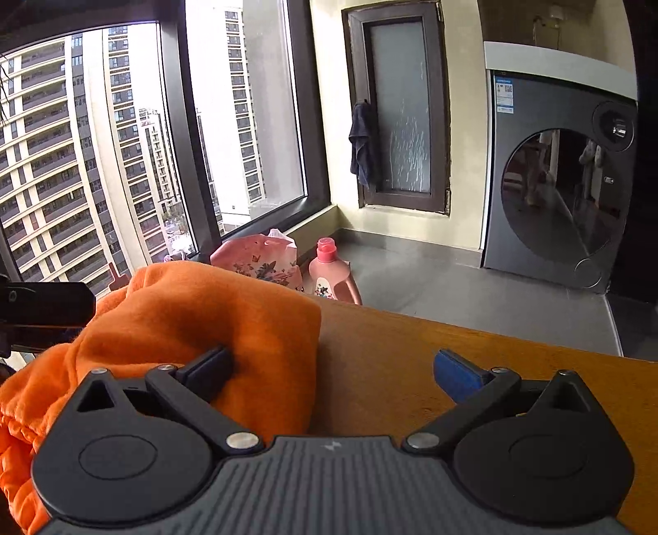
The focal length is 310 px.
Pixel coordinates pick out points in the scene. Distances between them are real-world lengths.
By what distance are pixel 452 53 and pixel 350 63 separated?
47.8 cm

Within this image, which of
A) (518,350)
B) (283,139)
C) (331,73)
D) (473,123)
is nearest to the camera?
(518,350)

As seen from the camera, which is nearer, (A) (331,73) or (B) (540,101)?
(B) (540,101)

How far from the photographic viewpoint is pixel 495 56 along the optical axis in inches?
32.36

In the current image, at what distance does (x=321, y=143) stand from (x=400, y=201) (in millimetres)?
490

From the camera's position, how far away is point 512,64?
0.80 metres

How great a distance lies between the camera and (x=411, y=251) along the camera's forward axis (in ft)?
4.83

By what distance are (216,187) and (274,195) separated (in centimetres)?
42.7

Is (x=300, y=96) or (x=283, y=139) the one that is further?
(x=283, y=139)

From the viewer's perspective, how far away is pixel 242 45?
1.09m

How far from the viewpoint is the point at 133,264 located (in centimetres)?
87.7

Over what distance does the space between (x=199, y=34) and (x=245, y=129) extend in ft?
2.02

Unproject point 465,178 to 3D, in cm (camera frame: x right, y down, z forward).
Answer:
(56.7, -43.3, 117.5)

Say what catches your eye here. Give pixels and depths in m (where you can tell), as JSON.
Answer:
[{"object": "dark washing machine", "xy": [564, 181], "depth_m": 0.884}, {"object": "pink detergent bottle", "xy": [329, 272], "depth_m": 0.929}, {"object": "table", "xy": [411, 362]}, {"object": "pink bag", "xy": [259, 264], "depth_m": 0.880}]

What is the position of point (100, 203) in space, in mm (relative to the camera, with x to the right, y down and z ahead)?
(-721, -235, 727)

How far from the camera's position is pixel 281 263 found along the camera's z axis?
0.91 metres

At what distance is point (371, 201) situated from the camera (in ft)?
4.88

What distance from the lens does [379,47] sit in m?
1.08
